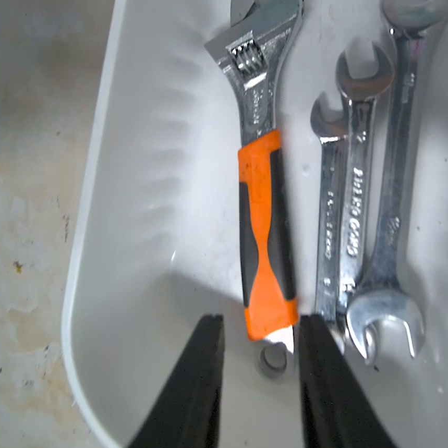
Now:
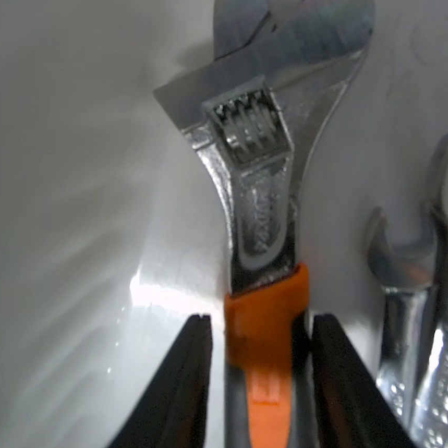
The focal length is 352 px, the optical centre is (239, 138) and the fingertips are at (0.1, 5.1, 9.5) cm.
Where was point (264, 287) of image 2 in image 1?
[256, 139]
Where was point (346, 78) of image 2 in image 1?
[291, 28]
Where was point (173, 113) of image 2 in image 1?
[213, 53]
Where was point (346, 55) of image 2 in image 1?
[290, 18]
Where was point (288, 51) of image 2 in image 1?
[264, 19]
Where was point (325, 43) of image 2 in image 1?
[281, 14]
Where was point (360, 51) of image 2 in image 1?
[295, 15]
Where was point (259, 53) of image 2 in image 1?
[251, 21]
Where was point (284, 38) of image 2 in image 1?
[262, 13]
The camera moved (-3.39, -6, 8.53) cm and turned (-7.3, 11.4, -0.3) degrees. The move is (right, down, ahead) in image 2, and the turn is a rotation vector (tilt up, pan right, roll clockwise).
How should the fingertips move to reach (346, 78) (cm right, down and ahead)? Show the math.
Same point in image 1: (291, 28)
Lens distortion: small
Without the rotation = (291, 28) rotated by (7.3, -11.4, 0.3) degrees = (222, -22)
Parallax in x = 222 - 346 = -124 px
Pixels from centre = 222 - 239 = -17 px
Depth = (focal length * move right - pixels from centre * move ahead) / parallax = (352 * (-3.39) - (-17) * 8.53) / (-124) = (-1193.28 - (-145.01)) / (-124) = -1048.27 / (-124) = 8.5 cm
Right of the camera = (x - centre x) * depth / focal length = (346 - 239) * 8.5 / 352 = 2.6 cm
Down from the camera = (y - centre y) * depth / focal length = (78 - 138) * 8.5 / 352 = -1.4 cm
From the fingertips = (right, down, depth) - fingertips = (2.6, -1.4, 8.5) - (0.1, 5.1, 9.5) = (2.5, -6.5, -1.0) cm
Between the fingers? no
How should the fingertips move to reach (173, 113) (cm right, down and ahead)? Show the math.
Same point in image 1: (213, 53)
Lens distortion: small, but non-square pixels can throw off triangulation
Estimated depth ~ 8.4 cm
Right of the camera = (x - centre x) * depth / focal length = (173 - 239) * 8.4 / 352 = -1.6 cm
Down from the camera = (y - centre y) * depth / focal length = (113 - 138) * 8.4 / 352 = -0.6 cm
From the fingertips = (right, down, depth) - fingertips = (-1.6, -0.6, 8.4) - (0.1, 5.1, 9.5) = (-1.7, -5.7, -1.1) cm
Between the fingers? no
